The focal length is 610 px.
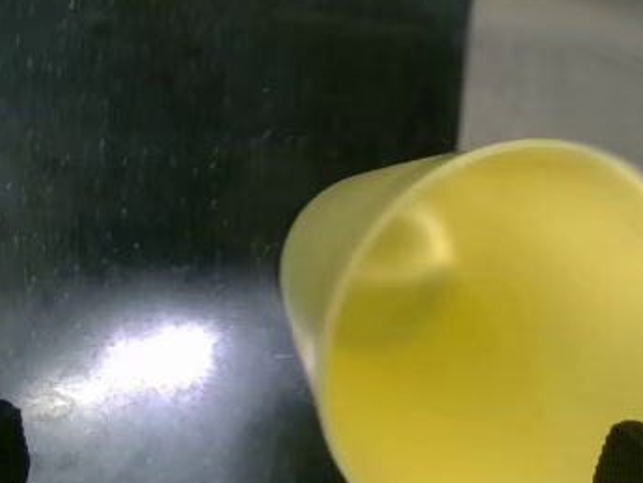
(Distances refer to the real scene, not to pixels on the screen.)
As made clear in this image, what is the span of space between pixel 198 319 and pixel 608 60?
15.6 centimetres

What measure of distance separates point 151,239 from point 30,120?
45 millimetres

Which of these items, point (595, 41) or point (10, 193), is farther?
point (595, 41)

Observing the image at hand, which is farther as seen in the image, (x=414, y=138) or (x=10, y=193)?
(x=414, y=138)

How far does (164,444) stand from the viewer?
0.178 meters

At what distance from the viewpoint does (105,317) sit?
6.60 inches

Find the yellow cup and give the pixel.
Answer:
[498,340]

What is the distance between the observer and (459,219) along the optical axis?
0.177m

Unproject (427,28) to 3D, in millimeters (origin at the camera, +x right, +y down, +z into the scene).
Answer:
(31, -63, 184)

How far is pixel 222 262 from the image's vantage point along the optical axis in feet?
0.576

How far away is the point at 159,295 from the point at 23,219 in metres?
0.042

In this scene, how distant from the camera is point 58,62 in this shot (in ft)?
0.509

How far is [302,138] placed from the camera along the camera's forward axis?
0.178 meters

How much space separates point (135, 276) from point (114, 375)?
0.030 metres

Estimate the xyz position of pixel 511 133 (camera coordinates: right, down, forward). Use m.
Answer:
(0.060, -0.034, 0.198)

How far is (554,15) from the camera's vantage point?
0.196 meters

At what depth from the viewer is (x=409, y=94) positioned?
0.608 feet

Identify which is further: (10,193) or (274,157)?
(274,157)
